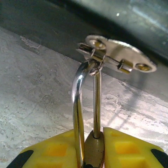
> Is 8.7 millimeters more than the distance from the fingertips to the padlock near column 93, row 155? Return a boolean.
False
